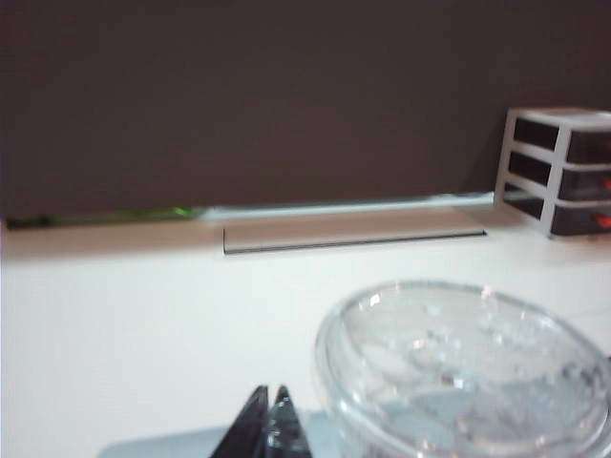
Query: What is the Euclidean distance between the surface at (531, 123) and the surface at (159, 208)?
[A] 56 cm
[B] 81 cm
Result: A
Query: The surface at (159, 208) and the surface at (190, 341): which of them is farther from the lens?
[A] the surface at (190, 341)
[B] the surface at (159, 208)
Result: B
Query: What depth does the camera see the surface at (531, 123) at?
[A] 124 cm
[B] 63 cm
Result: B
